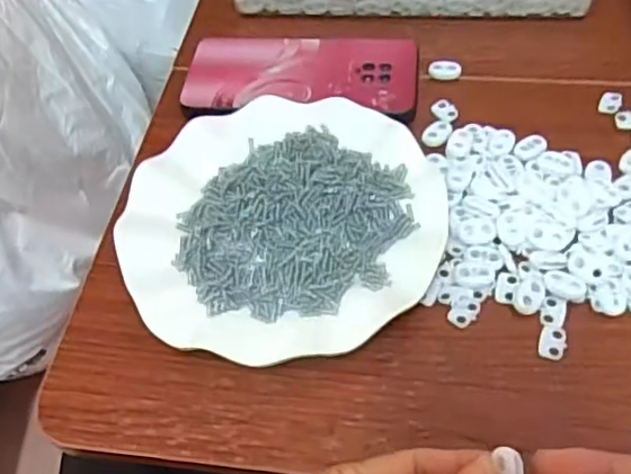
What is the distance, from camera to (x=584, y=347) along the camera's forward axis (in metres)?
0.34

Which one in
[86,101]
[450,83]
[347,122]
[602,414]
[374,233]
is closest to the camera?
[602,414]

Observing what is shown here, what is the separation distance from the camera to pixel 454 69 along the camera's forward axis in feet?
1.55

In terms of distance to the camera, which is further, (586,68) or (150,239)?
(586,68)

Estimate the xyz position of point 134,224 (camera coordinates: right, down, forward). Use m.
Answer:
(-0.106, -0.007, 0.391)

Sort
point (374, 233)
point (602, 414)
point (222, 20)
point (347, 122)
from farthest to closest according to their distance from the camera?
point (222, 20) > point (347, 122) > point (374, 233) > point (602, 414)

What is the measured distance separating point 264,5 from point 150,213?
0.716 feet

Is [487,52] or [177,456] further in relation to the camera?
[487,52]

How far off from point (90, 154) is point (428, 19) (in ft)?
1.30

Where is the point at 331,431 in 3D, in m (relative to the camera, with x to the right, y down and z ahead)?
(0.008, 0.098, 0.334)

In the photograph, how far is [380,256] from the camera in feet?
1.22

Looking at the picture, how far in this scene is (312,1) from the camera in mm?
518

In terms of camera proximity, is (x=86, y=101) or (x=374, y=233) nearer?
(x=374, y=233)

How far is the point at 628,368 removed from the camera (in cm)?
33.7

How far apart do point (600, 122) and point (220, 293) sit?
0.890 ft

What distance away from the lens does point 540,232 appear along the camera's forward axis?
37.4 cm

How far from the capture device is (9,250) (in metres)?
0.70

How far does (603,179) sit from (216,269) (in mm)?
235

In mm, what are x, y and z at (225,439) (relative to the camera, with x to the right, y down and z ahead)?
(-45, 102, 334)

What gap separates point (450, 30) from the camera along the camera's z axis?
50.4 centimetres

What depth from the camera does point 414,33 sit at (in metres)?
0.50

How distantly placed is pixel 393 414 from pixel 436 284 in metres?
0.08

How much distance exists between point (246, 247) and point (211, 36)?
21.6 centimetres
